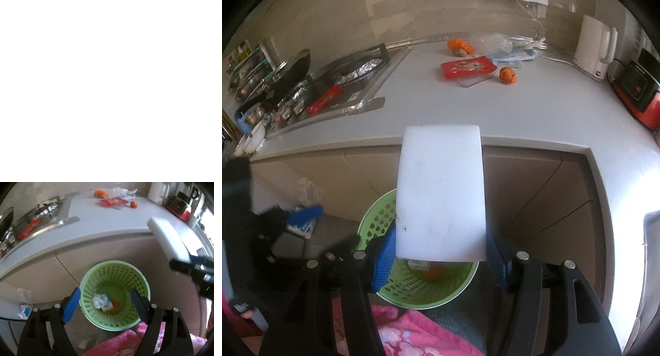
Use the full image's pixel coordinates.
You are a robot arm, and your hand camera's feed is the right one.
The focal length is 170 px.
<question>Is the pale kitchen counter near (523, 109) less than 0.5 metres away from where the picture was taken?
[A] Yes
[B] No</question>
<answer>[A] Yes</answer>
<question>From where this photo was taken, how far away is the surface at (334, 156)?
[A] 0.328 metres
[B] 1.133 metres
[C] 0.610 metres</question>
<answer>[A] 0.328 metres</answer>
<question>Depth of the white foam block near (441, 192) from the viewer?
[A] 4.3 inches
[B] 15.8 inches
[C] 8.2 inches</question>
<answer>[A] 4.3 inches</answer>
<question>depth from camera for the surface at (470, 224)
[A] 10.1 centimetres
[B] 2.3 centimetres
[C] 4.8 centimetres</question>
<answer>[A] 10.1 centimetres</answer>
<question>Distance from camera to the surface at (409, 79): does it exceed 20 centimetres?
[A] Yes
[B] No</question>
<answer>[A] Yes</answer>
